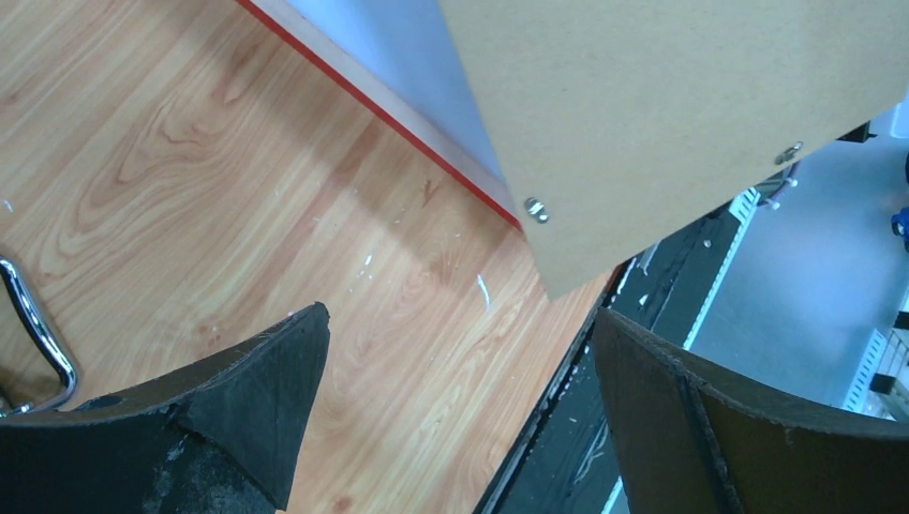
### Looking at this photo, what's the depth of the metal handle? A rough figure will do.
About 27 centimetres.

### How far do I shift left or right to line up with the metal handle? A rough figure will do.
About 26 centimetres left.

